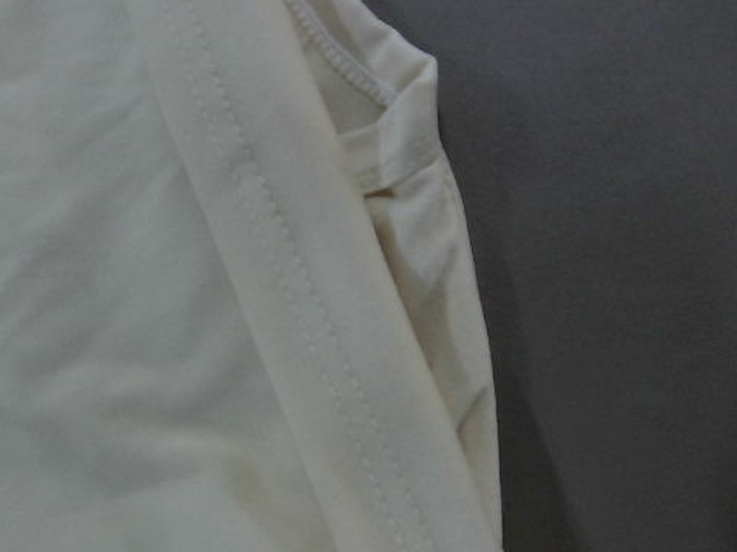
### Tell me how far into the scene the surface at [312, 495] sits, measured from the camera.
roughly 173 mm

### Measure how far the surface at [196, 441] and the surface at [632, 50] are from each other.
roughly 142 mm

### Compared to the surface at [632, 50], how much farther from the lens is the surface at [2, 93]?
roughly 31 mm

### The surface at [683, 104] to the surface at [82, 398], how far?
roughly 166 mm

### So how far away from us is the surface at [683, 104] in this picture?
roughly 165 mm

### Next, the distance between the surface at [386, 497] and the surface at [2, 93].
roughly 153 mm

